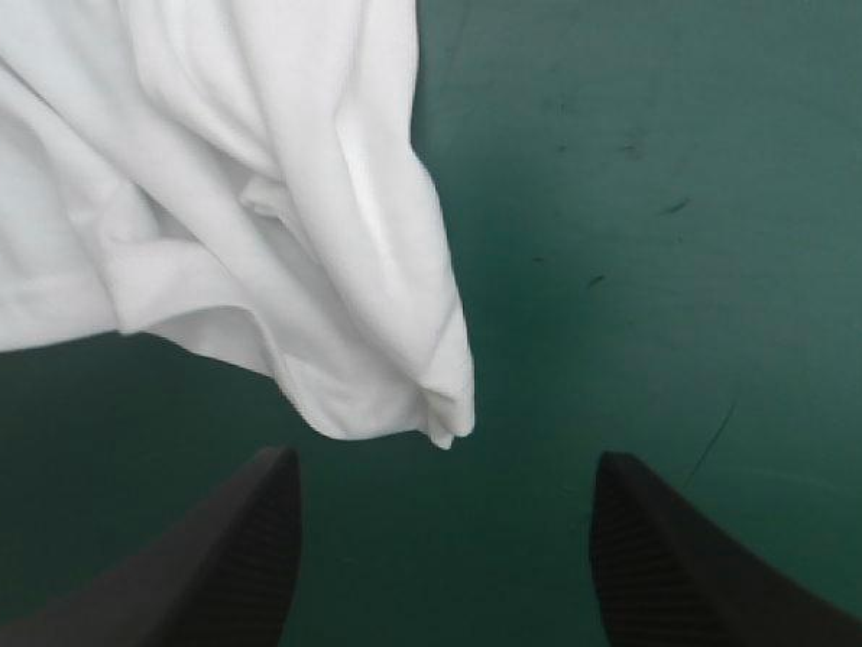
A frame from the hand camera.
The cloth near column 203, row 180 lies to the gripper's left.
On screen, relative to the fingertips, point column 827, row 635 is lower.
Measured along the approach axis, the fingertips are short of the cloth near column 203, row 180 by 0.106 meters.
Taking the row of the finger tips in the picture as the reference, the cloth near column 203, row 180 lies above it.
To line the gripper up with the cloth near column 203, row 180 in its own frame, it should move 0.070 meters to the left and 0.036 meters up.
